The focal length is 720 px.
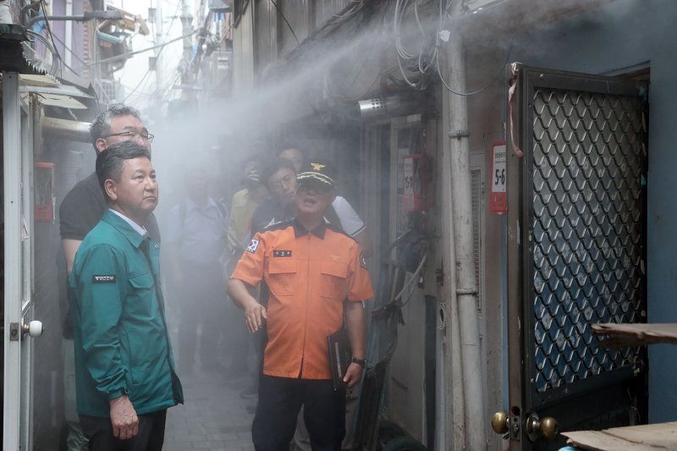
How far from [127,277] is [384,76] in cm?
344

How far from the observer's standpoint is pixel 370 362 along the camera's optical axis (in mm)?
5172

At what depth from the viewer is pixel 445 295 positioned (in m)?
5.12

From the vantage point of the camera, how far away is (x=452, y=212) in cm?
445

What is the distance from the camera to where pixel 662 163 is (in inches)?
138

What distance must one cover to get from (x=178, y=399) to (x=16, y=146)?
167cm

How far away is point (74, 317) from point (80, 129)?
326 cm

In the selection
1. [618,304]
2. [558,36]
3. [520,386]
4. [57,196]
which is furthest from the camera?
[57,196]

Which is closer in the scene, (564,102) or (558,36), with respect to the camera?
(564,102)

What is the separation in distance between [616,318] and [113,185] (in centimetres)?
274

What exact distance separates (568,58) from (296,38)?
6977 millimetres

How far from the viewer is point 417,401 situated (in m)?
6.29

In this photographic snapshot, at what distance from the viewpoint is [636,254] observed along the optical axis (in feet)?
12.0

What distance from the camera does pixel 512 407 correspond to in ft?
10.0

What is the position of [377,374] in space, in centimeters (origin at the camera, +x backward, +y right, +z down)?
(-513, 27, 106)

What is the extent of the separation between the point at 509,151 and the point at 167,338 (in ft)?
7.37

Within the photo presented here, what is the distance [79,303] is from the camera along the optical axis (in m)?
3.81

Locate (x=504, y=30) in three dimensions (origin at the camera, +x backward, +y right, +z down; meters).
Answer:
(-4.69, 1.08, -1.27)

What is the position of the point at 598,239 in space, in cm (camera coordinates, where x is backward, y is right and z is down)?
(-348, 126, 7)

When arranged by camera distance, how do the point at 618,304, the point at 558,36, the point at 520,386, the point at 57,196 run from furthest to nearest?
1. the point at 57,196
2. the point at 558,36
3. the point at 618,304
4. the point at 520,386

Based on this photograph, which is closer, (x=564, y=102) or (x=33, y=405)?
(x=564, y=102)

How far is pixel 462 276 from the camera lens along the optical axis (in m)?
4.39

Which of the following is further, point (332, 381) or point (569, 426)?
point (332, 381)
